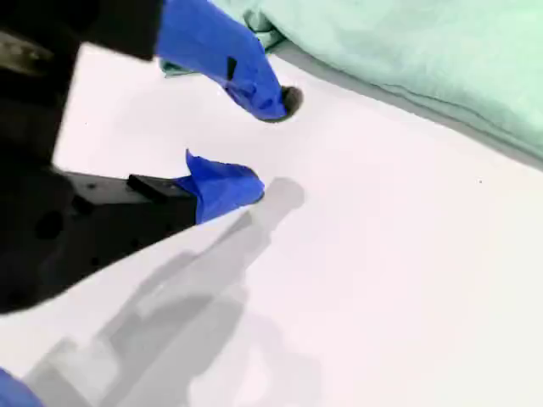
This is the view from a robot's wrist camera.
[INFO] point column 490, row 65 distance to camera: 4.9 in
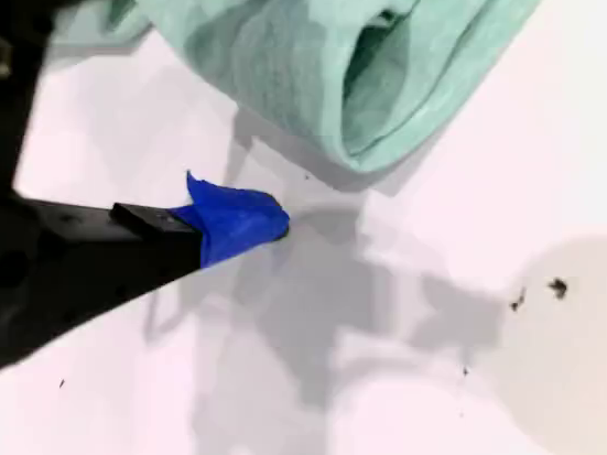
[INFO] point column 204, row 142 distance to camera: 4.9 in
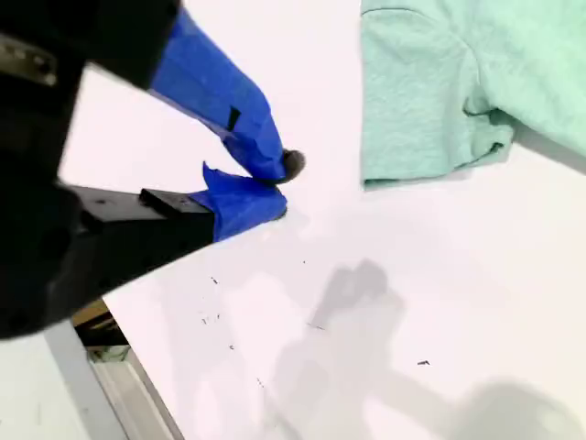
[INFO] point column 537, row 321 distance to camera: 4.6 in
